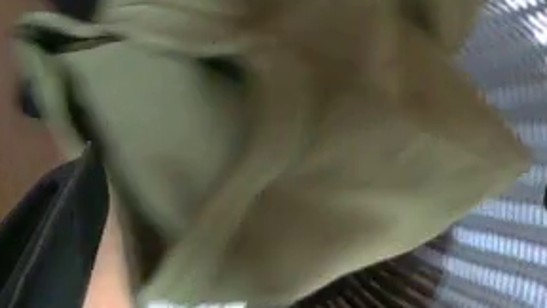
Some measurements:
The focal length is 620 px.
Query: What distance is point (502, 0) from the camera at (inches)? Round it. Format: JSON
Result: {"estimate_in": 19}
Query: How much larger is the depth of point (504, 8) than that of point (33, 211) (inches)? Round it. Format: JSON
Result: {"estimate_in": 14}
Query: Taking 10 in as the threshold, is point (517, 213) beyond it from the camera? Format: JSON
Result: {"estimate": true}
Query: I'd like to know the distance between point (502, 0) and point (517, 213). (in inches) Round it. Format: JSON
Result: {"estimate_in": 7}
